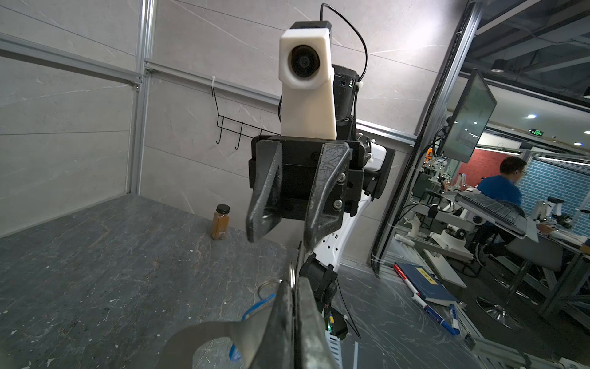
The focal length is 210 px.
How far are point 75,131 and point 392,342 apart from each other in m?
1.04

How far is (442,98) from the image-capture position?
0.65 m

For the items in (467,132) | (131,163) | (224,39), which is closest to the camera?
(467,132)

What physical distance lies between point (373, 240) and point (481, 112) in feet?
1.68

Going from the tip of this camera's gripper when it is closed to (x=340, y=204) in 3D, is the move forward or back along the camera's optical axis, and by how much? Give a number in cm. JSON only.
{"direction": "forward", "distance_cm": 7.5}

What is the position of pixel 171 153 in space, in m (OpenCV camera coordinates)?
(-0.498, -0.082, 0.835)

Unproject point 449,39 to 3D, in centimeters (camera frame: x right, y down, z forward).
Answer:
(48.1, -39.2, 64.0)

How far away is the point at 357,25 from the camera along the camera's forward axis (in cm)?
66.5

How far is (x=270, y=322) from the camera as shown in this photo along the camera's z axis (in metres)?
0.07

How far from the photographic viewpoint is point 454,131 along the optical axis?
1.784 ft

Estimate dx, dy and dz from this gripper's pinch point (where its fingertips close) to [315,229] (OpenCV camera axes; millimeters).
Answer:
(12, -24, 15)

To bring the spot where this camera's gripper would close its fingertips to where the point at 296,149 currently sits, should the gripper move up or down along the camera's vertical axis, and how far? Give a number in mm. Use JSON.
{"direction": "up", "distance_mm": 71}

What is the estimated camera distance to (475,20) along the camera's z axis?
59.7cm

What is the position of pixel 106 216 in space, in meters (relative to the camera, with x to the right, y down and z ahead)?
(-0.600, 0.126, 0.656)

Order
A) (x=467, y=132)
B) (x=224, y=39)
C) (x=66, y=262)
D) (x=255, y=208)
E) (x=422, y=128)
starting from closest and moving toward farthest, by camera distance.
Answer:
(x=255, y=208), (x=66, y=262), (x=467, y=132), (x=422, y=128), (x=224, y=39)

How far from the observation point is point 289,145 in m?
0.17

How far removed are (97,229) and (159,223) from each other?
0.15 m

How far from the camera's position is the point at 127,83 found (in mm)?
735

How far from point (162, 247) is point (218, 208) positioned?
0.599 feet

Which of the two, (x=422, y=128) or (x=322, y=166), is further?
(x=422, y=128)

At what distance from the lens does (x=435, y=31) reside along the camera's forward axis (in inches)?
25.20

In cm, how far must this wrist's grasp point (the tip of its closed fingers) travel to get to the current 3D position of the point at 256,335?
9.4

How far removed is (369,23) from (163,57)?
73.5cm

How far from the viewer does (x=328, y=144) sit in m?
0.16

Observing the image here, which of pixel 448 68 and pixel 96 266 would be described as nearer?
pixel 96 266

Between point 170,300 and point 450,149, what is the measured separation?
2.613ft

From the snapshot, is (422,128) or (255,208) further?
(422,128)
